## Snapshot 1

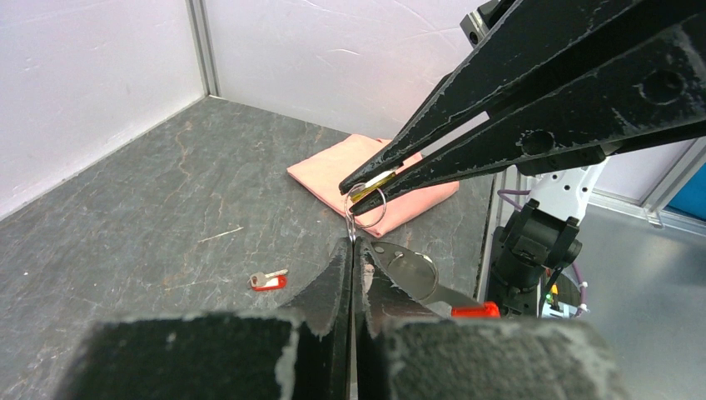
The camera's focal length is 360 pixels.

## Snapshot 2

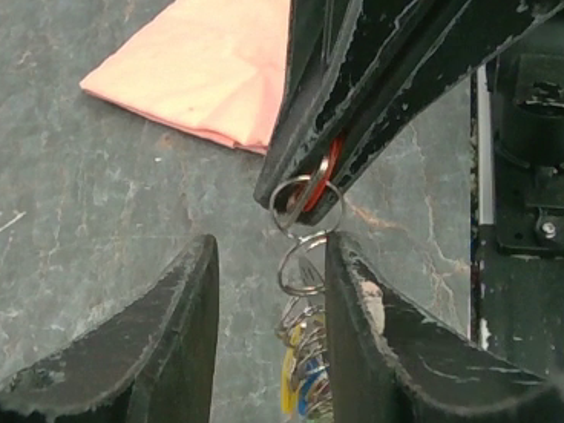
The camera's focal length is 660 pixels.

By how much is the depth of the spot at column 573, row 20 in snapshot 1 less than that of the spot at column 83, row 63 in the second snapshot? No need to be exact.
0.60 meters
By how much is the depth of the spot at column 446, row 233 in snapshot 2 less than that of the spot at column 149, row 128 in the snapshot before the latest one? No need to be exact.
0.27 meters
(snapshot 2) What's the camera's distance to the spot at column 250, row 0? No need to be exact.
around 0.68 meters
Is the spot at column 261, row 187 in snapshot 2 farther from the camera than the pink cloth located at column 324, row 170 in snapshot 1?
no
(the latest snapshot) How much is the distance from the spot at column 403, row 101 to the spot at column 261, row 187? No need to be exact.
around 0.04 meters
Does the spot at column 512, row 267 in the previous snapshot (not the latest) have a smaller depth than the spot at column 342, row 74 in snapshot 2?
no
